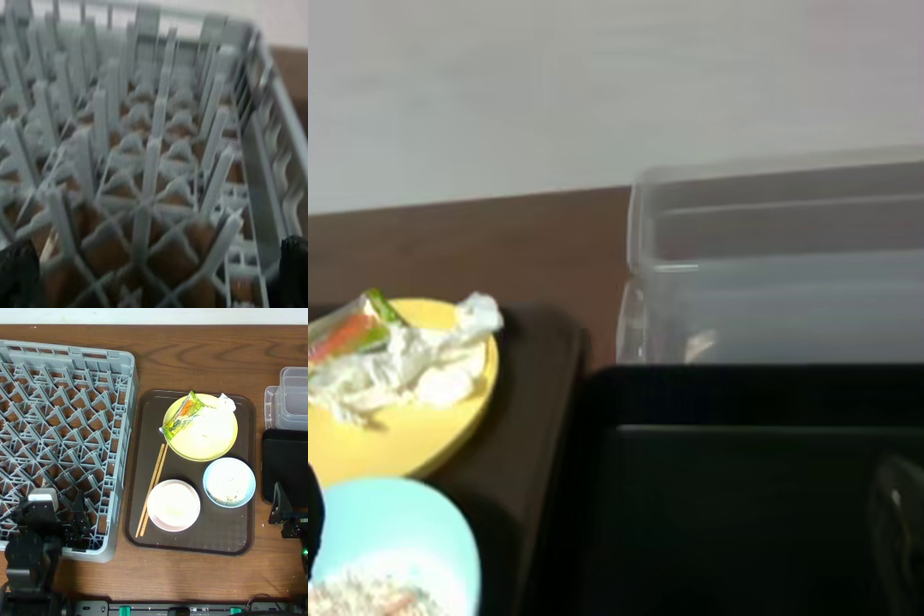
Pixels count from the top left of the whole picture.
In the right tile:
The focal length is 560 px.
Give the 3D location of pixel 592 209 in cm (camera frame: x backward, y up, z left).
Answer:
(-57.2, 10.1, 2.5)

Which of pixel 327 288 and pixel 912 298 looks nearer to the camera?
pixel 912 298

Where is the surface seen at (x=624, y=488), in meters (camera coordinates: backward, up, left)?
(-0.292, -0.094, -0.004)

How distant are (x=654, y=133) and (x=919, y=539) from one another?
0.535 meters

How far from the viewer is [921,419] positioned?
1.004 ft

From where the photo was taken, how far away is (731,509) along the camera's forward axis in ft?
0.910

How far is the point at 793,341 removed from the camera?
0.372 meters

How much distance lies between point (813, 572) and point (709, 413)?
0.313 ft

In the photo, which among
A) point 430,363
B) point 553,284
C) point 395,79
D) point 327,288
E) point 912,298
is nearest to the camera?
point 430,363

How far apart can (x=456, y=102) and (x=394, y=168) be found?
4.22 inches

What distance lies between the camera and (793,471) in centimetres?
29.3

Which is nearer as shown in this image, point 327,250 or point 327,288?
point 327,288

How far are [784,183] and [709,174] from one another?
5.0cm

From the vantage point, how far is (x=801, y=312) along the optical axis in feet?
1.293

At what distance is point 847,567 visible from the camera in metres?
0.248

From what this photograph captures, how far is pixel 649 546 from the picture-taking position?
26.5 cm

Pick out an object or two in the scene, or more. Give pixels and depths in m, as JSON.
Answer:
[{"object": "tub", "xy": [882, 257], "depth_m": 0.406}, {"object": "blue bowl", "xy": [384, 548], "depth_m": 0.259}, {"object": "plate", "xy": [411, 435], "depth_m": 0.328}]

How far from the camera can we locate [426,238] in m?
0.553
